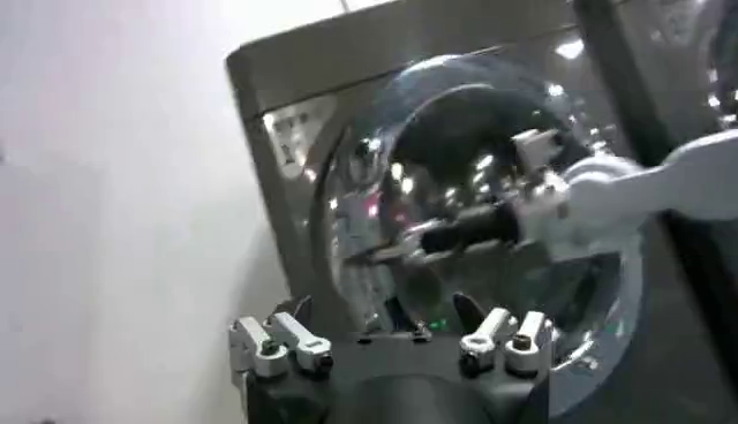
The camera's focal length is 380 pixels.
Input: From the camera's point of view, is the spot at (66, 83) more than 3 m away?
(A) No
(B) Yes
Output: (A) No
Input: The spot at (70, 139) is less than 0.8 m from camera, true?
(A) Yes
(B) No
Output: (B) No
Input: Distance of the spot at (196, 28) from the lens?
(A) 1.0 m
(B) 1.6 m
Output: (B) 1.6 m
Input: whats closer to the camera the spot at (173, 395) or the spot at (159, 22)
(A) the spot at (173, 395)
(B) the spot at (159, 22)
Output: (A) the spot at (173, 395)
